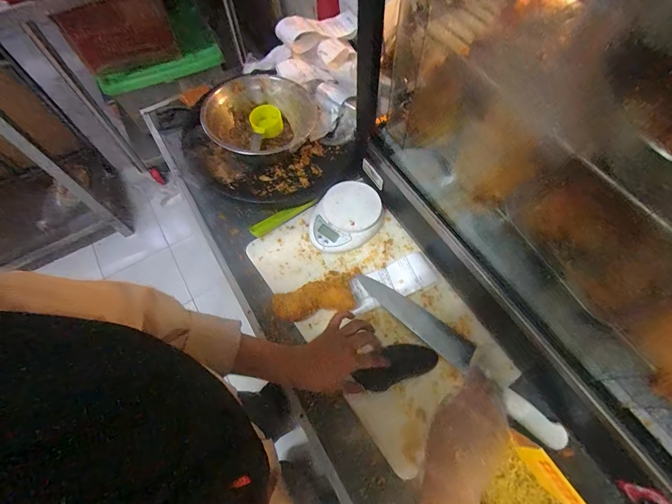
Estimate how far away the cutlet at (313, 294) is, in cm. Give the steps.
Edge pixels: (271, 307), (352, 289)
True size across the view ≈ 13.7 cm
Size in pixels = √((352 - 271)² + (307 - 289)²) = 83 px
Focal length ≈ 330 px
Depth = focal length · true size / size in pixels = 330 · 13.7 / 83 = 54.5 cm
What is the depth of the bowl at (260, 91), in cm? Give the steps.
Edge pixels: (199, 114), (319, 115)
True size across the view ≈ 24.4 cm
Size in pixels = √((319 - 199)² + (115 - 114)²) = 120 px
Depth = focal length · true size / size in pixels = 330 · 24.4 / 120 = 67.1 cm
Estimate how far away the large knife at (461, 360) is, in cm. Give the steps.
Edge pixels: (363, 275), (566, 447)
True size across the view ≈ 41.2 cm
Size in pixels = √((566 - 363)² + (447 - 275)²) = 266 px
Depth = focal length · true size / size in pixels = 330 · 41.2 / 266 = 51.1 cm
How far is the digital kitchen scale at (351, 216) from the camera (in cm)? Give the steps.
Edge pixels: (310, 217), (384, 217)
True size across the view ≈ 13.5 cm
Size in pixels = 384 - 310 = 74 px
Depth = focal length · true size / size in pixels = 330 · 13.5 / 74 = 60.2 cm
